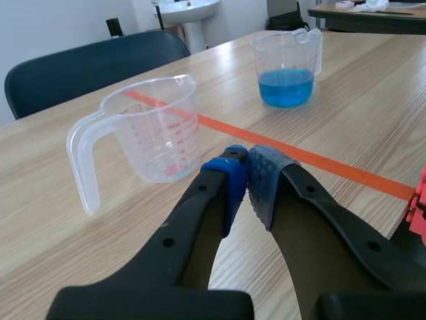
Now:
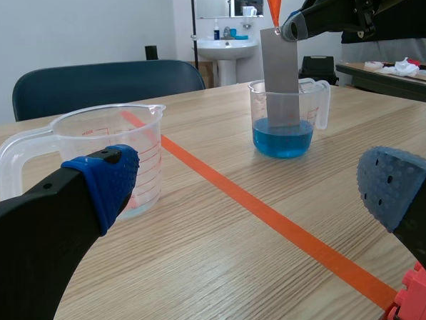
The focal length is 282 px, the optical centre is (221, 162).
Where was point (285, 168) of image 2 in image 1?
[295, 114]
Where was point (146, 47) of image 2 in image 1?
[107, 21]
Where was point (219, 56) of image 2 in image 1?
[184, 19]
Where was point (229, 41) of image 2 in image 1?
[190, 1]
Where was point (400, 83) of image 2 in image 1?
[373, 19]
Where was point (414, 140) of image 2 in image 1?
[399, 71]
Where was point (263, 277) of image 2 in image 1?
hidden
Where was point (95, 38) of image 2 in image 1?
[49, 20]
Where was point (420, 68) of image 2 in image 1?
[389, 1]
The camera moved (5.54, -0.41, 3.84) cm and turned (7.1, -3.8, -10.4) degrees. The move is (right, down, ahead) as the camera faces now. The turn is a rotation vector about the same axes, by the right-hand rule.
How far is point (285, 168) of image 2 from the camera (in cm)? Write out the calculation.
Match in image 1: (295, 114)
Lens distortion: small
With the camera's turn undone = (295, 114) rotated by (-7.1, 3.8, 10.4) degrees = (319, 165)
Shift in x = 319 - 285 = 34 px
Pixels from centre = 319 - 221 = 98 px
Depth = (focal length * move right - pixels from centre * move ahead) / shift = (282 * 5.54 - 98 * 3.84) / 34 = (1562.28 - 376.32) / 34 = 1185.96 / 34 = 34.9 cm
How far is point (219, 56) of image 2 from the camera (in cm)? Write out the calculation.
Match in image 1: (184, 19)
Lens distortion: small
With the camera's turn undone = (184, 19) rotated by (-7.1, 3.8, 10.4) degrees = (226, 58)
Shift in x = 226 - 219 = 7 px, too small to triangulate
Depth ≈ 234.6 cm
